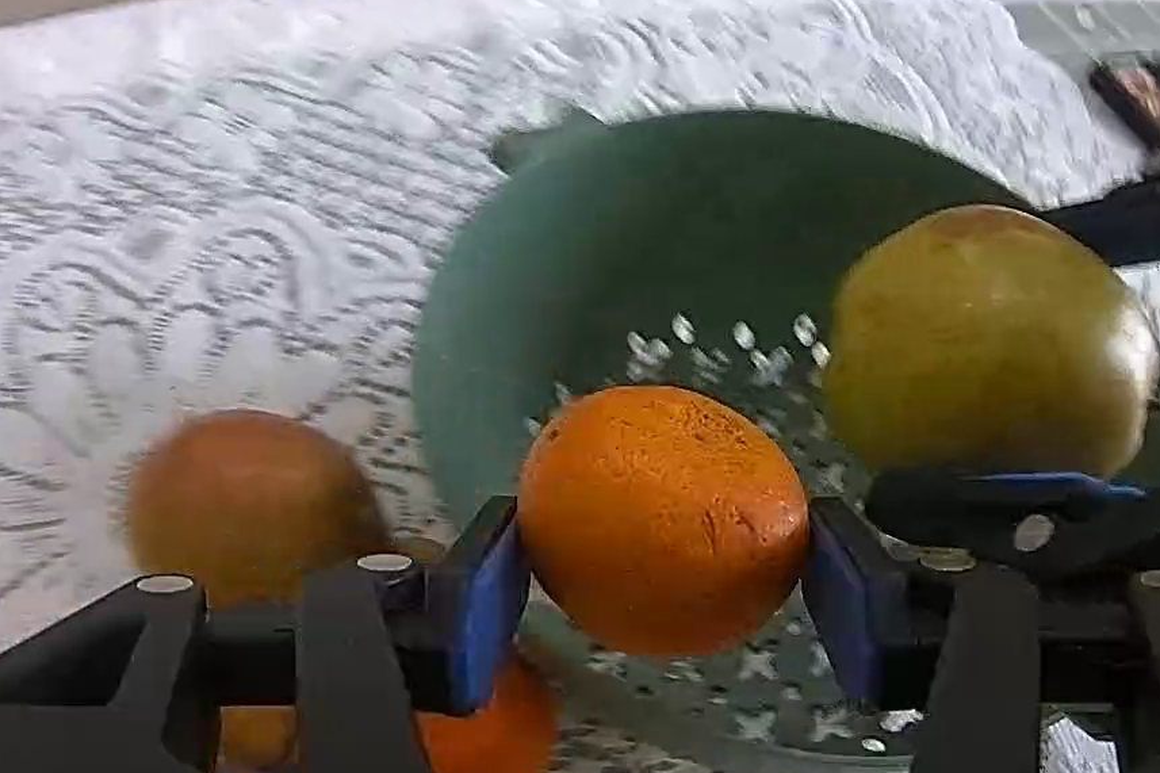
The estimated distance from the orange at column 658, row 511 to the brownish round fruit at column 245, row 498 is 12.7 cm.
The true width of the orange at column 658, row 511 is 3.9 cm.
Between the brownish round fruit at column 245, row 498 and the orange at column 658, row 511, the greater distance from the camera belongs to the brownish round fruit.
